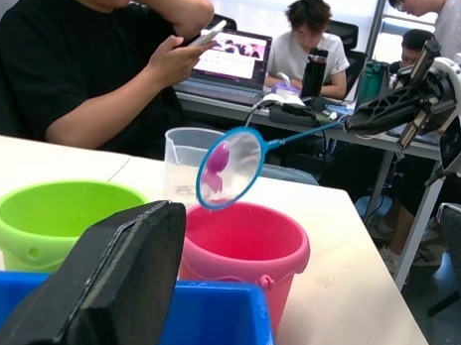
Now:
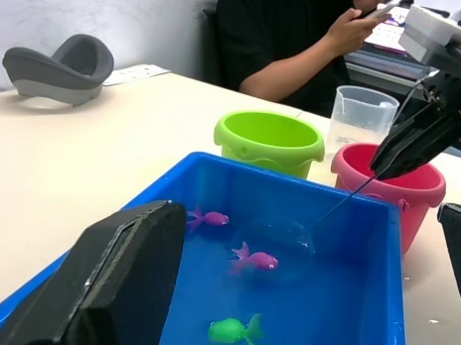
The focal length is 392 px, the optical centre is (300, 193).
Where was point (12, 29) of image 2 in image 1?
out of view
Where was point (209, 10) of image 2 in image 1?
out of view
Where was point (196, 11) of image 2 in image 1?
out of view
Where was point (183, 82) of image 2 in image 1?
out of view
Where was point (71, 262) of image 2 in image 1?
on the gripper
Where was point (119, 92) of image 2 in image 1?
out of view
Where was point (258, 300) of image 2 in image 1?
out of view
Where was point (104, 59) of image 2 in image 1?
out of view
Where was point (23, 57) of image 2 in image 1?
out of view
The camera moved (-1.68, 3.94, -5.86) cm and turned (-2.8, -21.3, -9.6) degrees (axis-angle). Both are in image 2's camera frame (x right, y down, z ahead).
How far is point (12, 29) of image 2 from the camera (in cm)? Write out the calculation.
Same point in image 1: out of view, so can't triangulate
Estimated depth ≈ 64.3 cm
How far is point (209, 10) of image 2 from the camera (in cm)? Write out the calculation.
Same point in image 1: out of view, so can't triangulate
Estimated depth ≈ 108.6 cm
